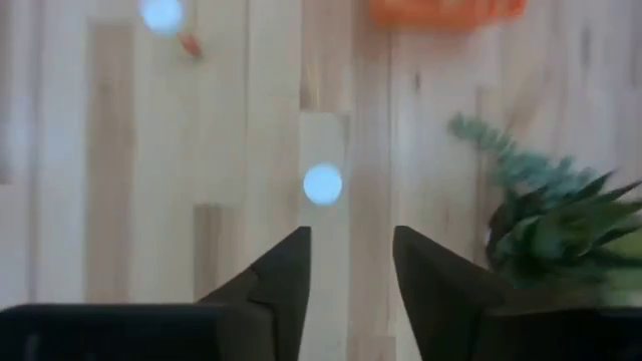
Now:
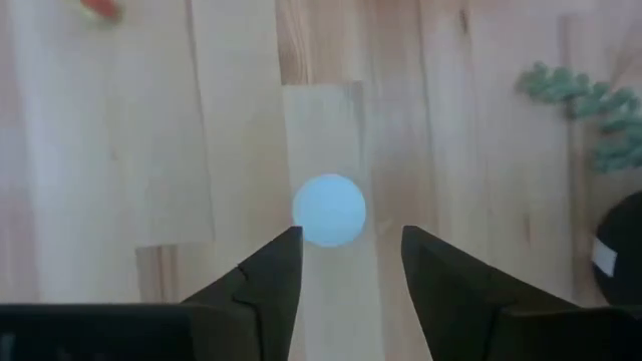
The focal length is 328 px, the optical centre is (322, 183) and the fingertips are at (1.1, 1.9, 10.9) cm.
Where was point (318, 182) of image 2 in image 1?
[316, 170]
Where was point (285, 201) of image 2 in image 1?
[293, 183]
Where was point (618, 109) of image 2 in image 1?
[505, 147]
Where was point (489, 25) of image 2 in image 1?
[432, 86]
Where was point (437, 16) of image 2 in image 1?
[401, 77]
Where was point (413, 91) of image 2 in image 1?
[382, 124]
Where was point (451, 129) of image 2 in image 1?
[404, 150]
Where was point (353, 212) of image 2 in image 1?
[335, 188]
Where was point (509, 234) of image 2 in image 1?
[435, 219]
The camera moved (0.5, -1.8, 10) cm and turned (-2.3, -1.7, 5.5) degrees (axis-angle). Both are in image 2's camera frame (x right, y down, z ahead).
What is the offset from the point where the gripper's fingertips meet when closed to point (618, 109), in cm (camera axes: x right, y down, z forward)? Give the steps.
Match in image 1: (505, 147)
Lens distortion: small
Corrected for the turn = (505, 147) rotated by (2.3, 1.7, -5.5) degrees = (514, 115)
Disparity in x = 514 - 618 = -104 px
Pixels from centre = 514 - 322 = 192 px
Depth = (focal length * move right - pixels from centre * move ahead) / disparity = (328 * 0.5 - 192 * 10) / (-104) = (164 - 1920) / (-104) = -1756 / (-104) = 16.9 cm
Right of the camera ≈ 15.5 cm
Down from the camera ≈ -3.8 cm
Offset = (right, down, depth) - fingertips = (15.5, -3.8, 16.9) - (1.1, 1.9, 10.9) = (14.4, -5.7, 6.0) cm
Between the fingers? no
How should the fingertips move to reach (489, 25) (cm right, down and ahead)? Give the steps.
Match in image 1: (432, 86)
Lens distortion: small
Corrected for the turn = (432, 86) rotated by (2.3, 1.7, -5.5) degrees = (434, 60)
Disparity in x = 434 - 489 = -55 px
Pixels from centre = 434 - 322 = 112 px
Depth = (focal length * move right - pixels from centre * move ahead) / disparity = (328 * 0.5 - 112 * 10) / (-55) = (164 - 1120) / (-55) = -956 / (-55) = 17.4 cm
Right of the camera = (x - centre x) * depth / focal length = (489 - 322) * 17.4 / 328 = 8.9 cm
Down from the camera = (y - centre y) * depth / focal length = (25 - 183) * 17.4 / 328 = -8.4 cm
Offset = (right, down, depth) - fingertips = (8.9, -8.4, 17.4) - (1.1, 1.9, 10.9) = (7.8, -10.3, 6.5) cm
Between the fingers? no
